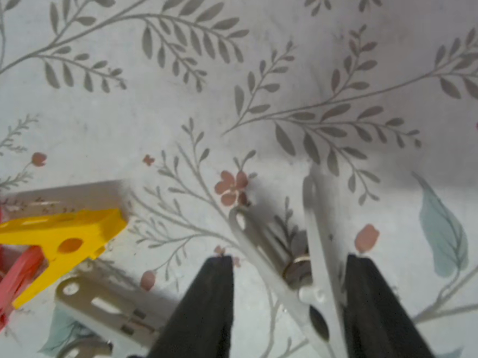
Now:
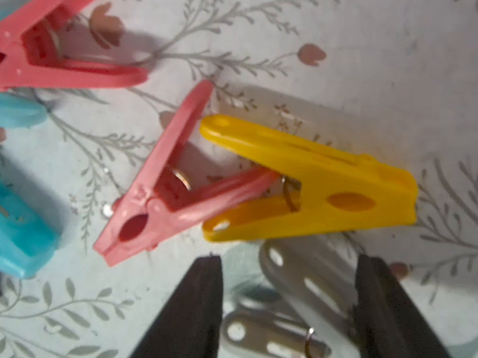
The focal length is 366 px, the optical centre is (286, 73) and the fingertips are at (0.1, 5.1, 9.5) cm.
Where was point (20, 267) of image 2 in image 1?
out of view
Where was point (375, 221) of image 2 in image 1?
[89, 252]
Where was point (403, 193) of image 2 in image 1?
[96, 227]
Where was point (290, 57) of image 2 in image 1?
[29, 166]
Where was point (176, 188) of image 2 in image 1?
out of view
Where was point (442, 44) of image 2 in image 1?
[98, 119]
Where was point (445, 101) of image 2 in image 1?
[116, 152]
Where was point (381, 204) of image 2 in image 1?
[86, 239]
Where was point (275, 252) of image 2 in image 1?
[71, 285]
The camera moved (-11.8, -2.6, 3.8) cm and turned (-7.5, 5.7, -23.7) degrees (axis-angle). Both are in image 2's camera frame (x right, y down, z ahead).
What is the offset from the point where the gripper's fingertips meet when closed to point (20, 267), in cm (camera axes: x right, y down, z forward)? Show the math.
Same point in image 1: out of view, so can't triangulate
Depth ≈ 10.9 cm
Right of the camera ≈ -8.0 cm
Down from the camera ≈ 5.4 cm
From the fingertips = (right, down, depth) − fingertips = (-8.0, 5.4, 10.9) − (0.1, 5.1, 9.5) = (-8.1, 0.3, 1.4) cm
Between the fingers? no
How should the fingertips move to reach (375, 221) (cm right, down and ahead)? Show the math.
Same point in image 1: (89, 252)
Lens distortion: small
Without the rotation = (89, 252) rotated by (7.5, -5.7, 23.7) degrees = (0, 105)
Parallax in x = 0 − 375 = -375 px
Pixels from centre = 0 − 286 = -286 px
Depth = (focal length × move right − pixels from centre × move ahead) ÷ parallax = (366 × (-11.8) − (-286) × 3.8) ÷ (-375) = (-4318.8 − (-1086.8)) ÷ (-375) = -3232 ÷ (-375) = 8.6 cm
Right of the camera ≈ 2.1 cm
Down from the camera ≈ 3.3 cm
From the fingertips = (right, down, depth) − fingertips = (2.1, 3.3, 8.6) − (0.1, 5.1, 9.5) = (2.0, -1.8, -0.9) cm
Between the fingers? no
